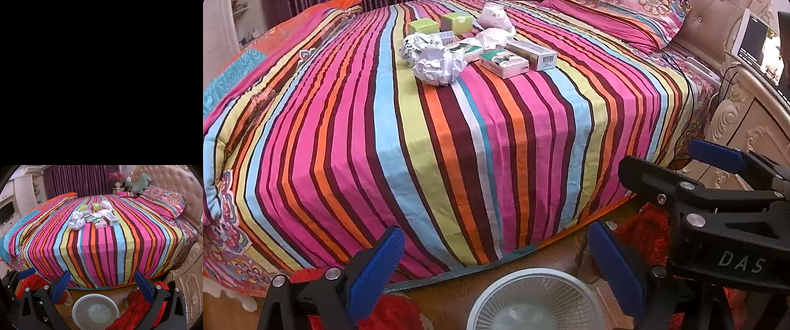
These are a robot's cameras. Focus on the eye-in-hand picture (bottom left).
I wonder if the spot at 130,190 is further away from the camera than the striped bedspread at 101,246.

yes

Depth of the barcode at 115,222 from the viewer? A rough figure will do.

Its depth is about 0.32 m.

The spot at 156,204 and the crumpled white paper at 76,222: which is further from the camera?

The spot at 156,204 is the farther one.

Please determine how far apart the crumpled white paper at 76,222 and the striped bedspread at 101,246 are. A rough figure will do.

It's about 0.15 m.

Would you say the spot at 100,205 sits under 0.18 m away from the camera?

no

